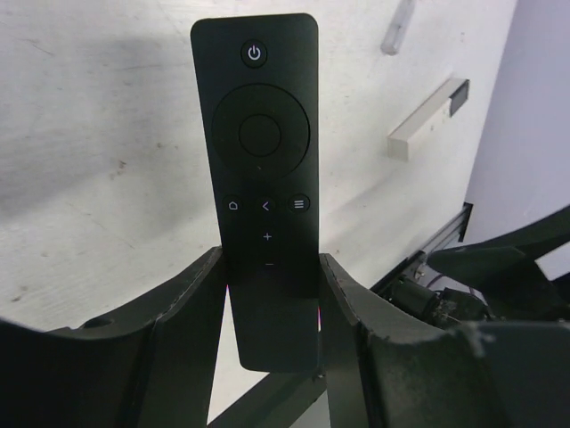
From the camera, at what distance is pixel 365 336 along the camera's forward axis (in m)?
0.065

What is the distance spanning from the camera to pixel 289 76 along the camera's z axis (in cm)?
10.7

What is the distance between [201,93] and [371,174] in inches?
12.00

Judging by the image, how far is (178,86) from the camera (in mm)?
197

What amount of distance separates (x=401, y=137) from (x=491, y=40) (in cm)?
27.8

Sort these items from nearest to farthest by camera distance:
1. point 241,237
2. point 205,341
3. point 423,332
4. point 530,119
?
1. point 423,332
2. point 205,341
3. point 241,237
4. point 530,119

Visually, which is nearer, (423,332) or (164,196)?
(423,332)

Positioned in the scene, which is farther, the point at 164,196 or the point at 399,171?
the point at 399,171

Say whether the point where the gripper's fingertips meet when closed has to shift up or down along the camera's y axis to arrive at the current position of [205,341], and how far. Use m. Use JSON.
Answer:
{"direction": "down", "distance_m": 0.022}

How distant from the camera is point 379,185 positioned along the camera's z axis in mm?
413

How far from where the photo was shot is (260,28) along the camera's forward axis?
102 millimetres

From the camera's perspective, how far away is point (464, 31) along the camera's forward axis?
434 mm

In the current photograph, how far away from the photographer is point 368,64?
315 mm

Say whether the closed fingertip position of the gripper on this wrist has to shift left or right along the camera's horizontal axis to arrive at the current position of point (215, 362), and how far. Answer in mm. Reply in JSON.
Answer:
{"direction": "left", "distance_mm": 20}

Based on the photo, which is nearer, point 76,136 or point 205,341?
point 205,341

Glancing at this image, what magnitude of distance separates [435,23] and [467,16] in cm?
8.5

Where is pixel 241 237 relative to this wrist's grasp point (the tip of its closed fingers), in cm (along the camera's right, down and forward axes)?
(-1.1, -1.0, -1.5)

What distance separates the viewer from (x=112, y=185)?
0.621ft

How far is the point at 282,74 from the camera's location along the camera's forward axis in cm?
10.7

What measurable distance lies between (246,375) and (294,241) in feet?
0.867

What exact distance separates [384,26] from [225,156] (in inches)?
10.60

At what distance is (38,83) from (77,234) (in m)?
0.076

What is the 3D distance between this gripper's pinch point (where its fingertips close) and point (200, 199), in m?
0.103

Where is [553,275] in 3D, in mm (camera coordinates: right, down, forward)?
(523, 112, 670)

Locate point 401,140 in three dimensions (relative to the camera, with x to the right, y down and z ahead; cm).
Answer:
(12.8, -8.4, 37.7)

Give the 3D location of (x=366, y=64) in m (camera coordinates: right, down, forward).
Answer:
(0.075, -0.138, 0.313)

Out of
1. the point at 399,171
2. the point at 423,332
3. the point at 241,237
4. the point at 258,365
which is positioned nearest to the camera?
the point at 423,332
